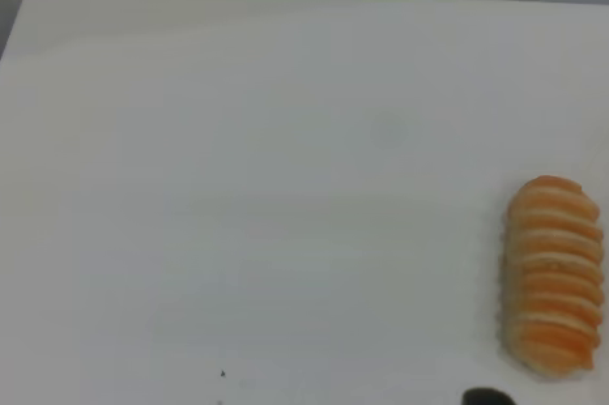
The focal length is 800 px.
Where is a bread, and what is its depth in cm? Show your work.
Position in the image: (553, 275)
Edges: (501, 276), (603, 276)
Size in pixels = 603 - 501 = 102 px
True size: about 6.5 cm
Distance = focal length * true size / size in pixels = 800 * 6.5 / 102 = 51.0 cm
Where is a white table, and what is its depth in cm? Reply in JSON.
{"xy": [241, 201], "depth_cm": 58.1}
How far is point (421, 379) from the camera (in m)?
0.516
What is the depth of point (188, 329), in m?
0.529
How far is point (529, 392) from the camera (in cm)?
51.4
